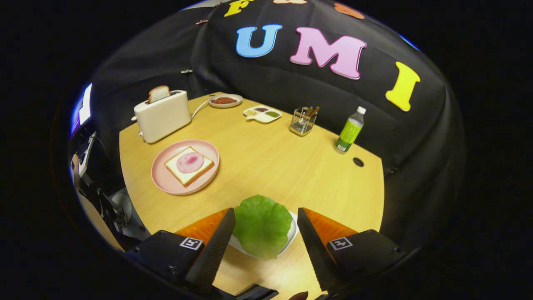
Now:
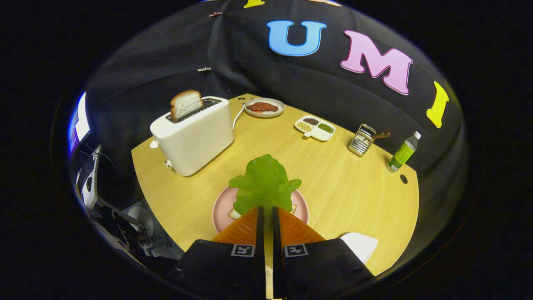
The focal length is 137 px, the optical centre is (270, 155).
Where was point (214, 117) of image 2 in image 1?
[175, 101]
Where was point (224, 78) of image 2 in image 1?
[202, 79]
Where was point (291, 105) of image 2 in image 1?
[250, 98]
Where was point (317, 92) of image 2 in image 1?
[272, 86]
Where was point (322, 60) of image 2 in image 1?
[276, 57]
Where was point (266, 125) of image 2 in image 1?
[221, 113]
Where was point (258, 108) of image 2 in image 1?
[219, 101]
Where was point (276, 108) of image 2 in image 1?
[235, 101]
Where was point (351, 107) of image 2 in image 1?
[302, 96]
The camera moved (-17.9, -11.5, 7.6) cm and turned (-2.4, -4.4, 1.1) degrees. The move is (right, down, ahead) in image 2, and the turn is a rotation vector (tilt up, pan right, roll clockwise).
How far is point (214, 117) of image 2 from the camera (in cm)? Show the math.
Match in image 1: (175, 101)
Lens distortion: too large to triangulate
Estimated depth ≈ 28.4 cm
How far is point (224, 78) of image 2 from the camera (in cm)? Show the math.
Match in image 1: (202, 79)
Lens distortion: too large to triangulate
Estimated depth ≈ 78.2 cm
